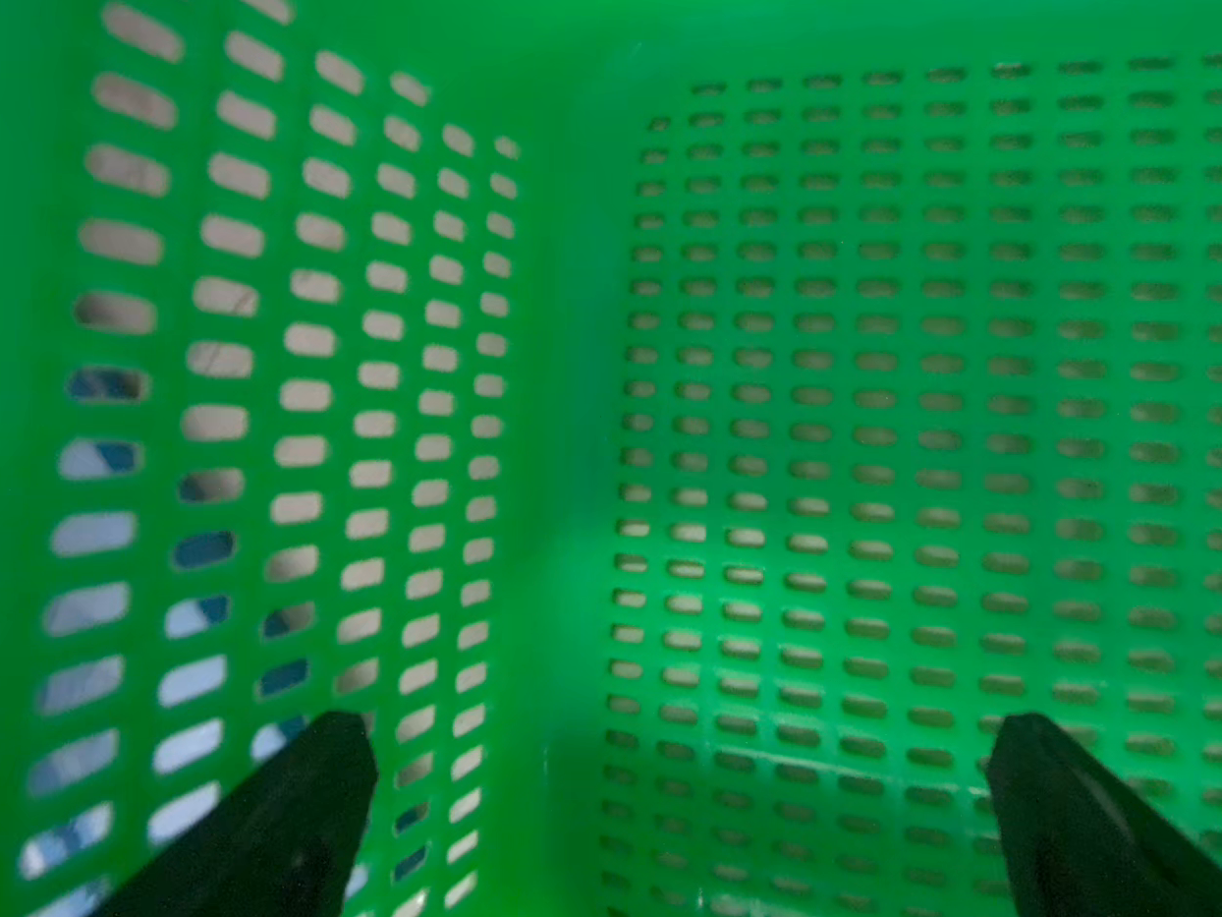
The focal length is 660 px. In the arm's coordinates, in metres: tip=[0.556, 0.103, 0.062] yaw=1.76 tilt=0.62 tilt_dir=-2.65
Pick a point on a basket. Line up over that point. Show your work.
Basket: at (687, 301)
Going straight down, the gripper lands at: (748, 626)
Gap right in the image ≈ -0.014 m
Gap up in the image ≈ 0.080 m
Image right, in the arm's axes = (cos(yaw), sin(yaw)) = (cos(1.76), sin(1.76)) = (-0.188, 0.982)
Image up, in the arm's axes = (-sin(yaw), cos(yaw)) = (-0.982, -0.188)
Move = gap right × image right + gap up × image up = -0.014 × (-0.188, 0.982) + 0.080 × (-0.982, -0.188) = (-0.076, -0.029) m
Goal = tip + move = (0.556, 0.103) + (-0.076, -0.029) = (0.480, 0.074) m
Distance to move = √((-0.076)² + (-0.029)²) = 0.081 m
Lined up to begin with (within 0.02 m)? 0.081 ≥ 0.02, so no
